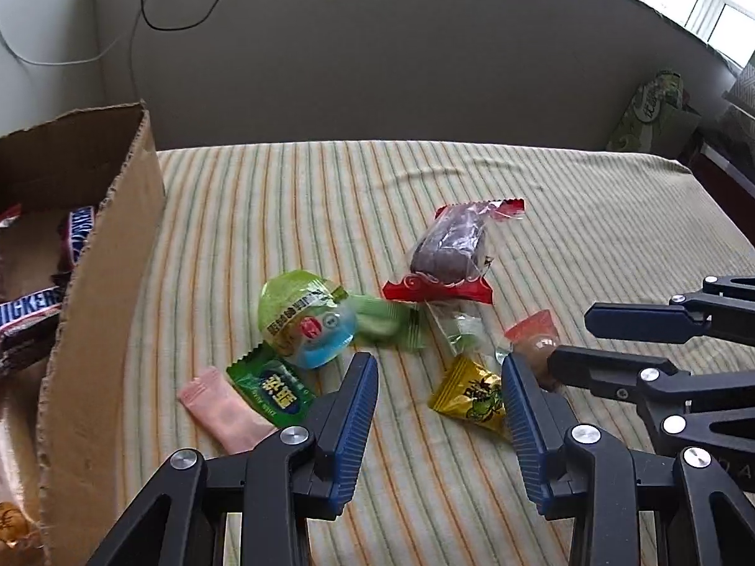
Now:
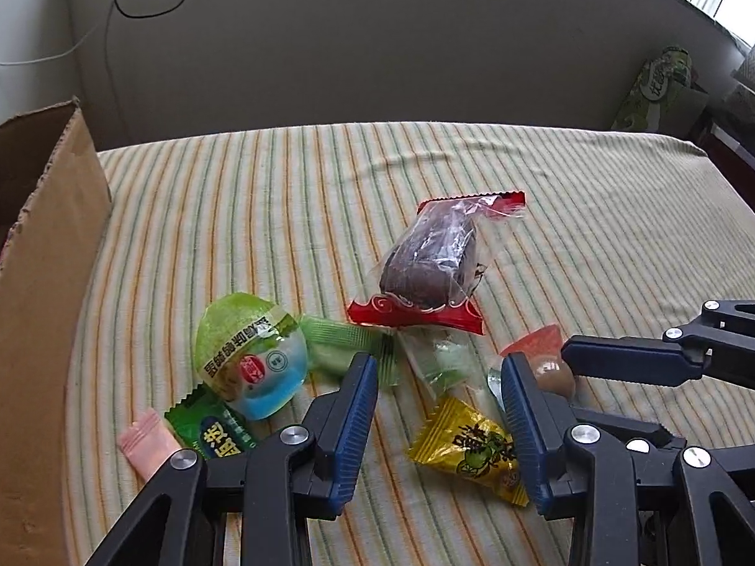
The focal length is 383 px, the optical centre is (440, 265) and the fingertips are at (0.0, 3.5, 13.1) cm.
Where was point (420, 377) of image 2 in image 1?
[444, 338]
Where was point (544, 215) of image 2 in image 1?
[540, 221]
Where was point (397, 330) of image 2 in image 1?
[424, 303]
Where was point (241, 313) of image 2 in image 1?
[298, 286]
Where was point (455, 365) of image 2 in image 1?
[471, 331]
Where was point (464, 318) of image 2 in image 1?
[479, 290]
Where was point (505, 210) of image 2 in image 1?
[508, 213]
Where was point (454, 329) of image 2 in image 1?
[470, 301]
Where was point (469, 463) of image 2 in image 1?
[476, 410]
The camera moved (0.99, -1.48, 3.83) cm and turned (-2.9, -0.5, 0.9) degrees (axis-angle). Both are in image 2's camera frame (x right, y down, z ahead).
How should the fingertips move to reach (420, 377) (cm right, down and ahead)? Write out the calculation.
In image 1: (444, 338)
Lens distortion: small
Corrected for the turn = (444, 338) rotated by (2.9, 0.5, -0.9) degrees = (448, 318)
Shift in y = 318 - 377 = -59 px
Pixels from centre = 318 - 265 = 53 px
Depth = (focal length × move down - pixels from centre × move ahead) / shift = (383 × (-1.48) - 53 × 3.83) / (-59) = (-566.84 - 202.99) / (-59) = -769.83 / (-59) = 13.0 cm
Right of the camera ≈ -0.7 cm
Down from the camera ≈ 4.0 cm
From the fingertips = (right, down, depth) - fingertips = (-0.7, 4.0, 13.0) - (0.0, 3.5, 13.1) = (-0.7, 0.5, -0.1) cm
Between the fingers? yes
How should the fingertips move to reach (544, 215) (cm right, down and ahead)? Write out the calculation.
In image 1: (540, 221)
Lens distortion: too large to triangulate
Depth ≈ 21.6 cm
Right of the camera ≈ 6.1 cm
Down from the camera ≈ -2.9 cm
From the fingertips = (right, down, depth) - fingertips = (6.1, -2.9, 21.6) - (0.0, 3.5, 13.1) = (6.1, -6.4, 8.5) cm
Between the fingers? no
